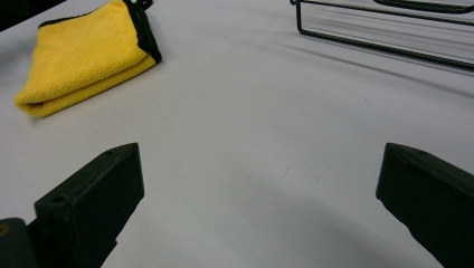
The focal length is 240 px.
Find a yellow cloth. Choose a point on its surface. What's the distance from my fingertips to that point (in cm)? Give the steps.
Where the fingertips would meet: at (255, 147), depth ≈ 11.2 cm
Yellow cloth: at (89, 56), depth ≈ 27.6 cm
Forward = object depth - fingertip depth = 27.6 - 11.2 = 16.4 cm
Right of the fingertips ≈ -17.7 cm
Down from the fingertips ≈ -9.5 cm
Distance = √(forward² + right² + down²) = √(16.4² + (-17.7)² + (-9.5)²) = 25.9 cm
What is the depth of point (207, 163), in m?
0.17
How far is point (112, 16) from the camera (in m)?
0.34
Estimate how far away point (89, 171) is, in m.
0.07
